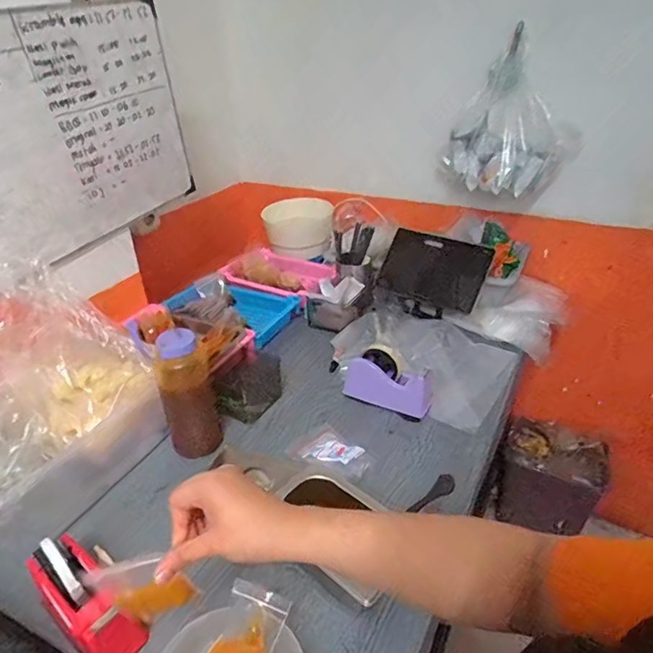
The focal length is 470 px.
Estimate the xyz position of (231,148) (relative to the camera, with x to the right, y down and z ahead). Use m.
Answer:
(-0.388, -0.725, 1.909)

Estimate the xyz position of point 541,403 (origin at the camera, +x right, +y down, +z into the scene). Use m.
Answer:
(0.637, 0.229, 1.391)

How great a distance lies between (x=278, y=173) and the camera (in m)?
1.92

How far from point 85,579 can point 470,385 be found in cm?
71.3

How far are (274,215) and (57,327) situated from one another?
0.80 meters

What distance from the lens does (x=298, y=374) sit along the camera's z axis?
41.13 inches

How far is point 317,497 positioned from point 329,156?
1.36m

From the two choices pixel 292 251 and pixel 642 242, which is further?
pixel 292 251

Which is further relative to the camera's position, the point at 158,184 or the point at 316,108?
the point at 316,108

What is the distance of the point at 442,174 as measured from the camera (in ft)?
3.97

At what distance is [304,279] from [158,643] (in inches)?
35.49

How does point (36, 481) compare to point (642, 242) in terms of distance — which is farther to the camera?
point (642, 242)

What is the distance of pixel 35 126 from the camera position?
793mm

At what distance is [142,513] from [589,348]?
46.27 inches

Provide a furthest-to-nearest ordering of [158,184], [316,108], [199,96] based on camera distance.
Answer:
1. [199,96]
2. [316,108]
3. [158,184]

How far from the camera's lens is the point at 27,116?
77.6 centimetres

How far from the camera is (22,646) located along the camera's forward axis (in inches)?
20.31

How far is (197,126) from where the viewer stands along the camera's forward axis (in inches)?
72.72

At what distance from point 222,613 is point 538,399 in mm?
1148

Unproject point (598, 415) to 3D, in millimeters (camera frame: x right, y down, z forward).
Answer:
(788, 258, 1361)

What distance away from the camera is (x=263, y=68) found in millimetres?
1539

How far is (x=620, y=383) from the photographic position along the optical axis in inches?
51.83

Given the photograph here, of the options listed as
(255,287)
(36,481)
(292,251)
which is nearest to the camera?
(36,481)
